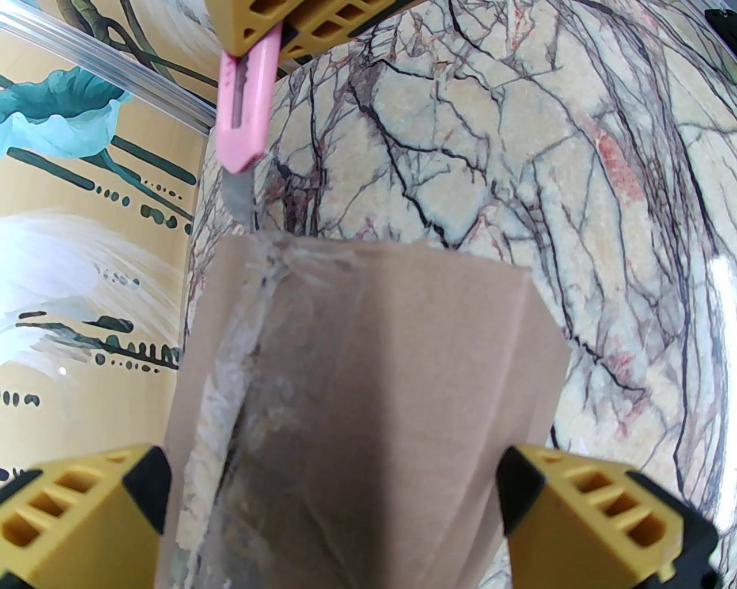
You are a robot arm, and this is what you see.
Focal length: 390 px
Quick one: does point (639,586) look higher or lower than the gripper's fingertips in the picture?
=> Point (639,586) is lower in the picture.
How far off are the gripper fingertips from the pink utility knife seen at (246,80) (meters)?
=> My estimate: 0.127 meters.
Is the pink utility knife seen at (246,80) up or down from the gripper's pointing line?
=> The gripper should go up.
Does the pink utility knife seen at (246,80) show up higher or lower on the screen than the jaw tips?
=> In the image, the pink utility knife seen at (246,80) appears higher than the jaw tips.
